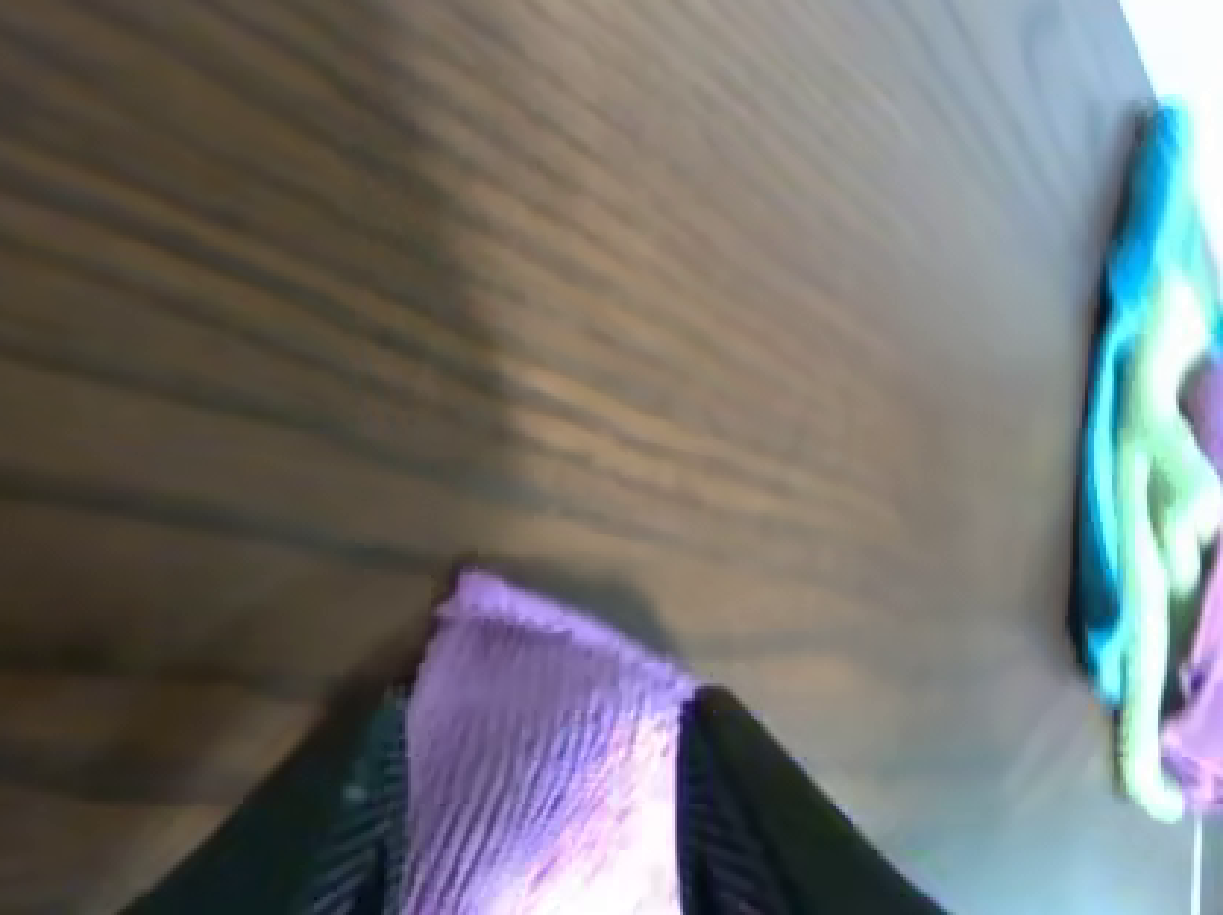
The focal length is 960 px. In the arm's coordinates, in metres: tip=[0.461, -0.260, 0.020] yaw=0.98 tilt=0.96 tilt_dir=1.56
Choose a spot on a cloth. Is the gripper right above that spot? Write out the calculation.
Cloth: pixel (541, 749)
Spot straight below the gripper: (338, 676)
Error right in the picture ≈ 0.027 m
Error up in the picture ≈ -0.014 m
Picture right, in the arm's axes = (cos(yaw), sin(yaw)) = (cos(0.98), sin(0.98)) = (0.557, 0.830)
Picture up, in the arm's axes = (-sin(yaw), cos(yaw)) = (-0.830, 0.557)
Move = error right × picture right + error up × picture up = 0.027 × (0.557, 0.830) + (-0.014) × (-0.830, 0.557) = (0.027, 0.015) m
Target = tip + move = (0.461, -0.260) + (0.027, 0.015) = (0.488, -0.245) m
Distance to move = √(0.027² + 0.015²) = 0.031 m
Lined up (within 0.02 m)? 0.031 ≥ 0.02, so no
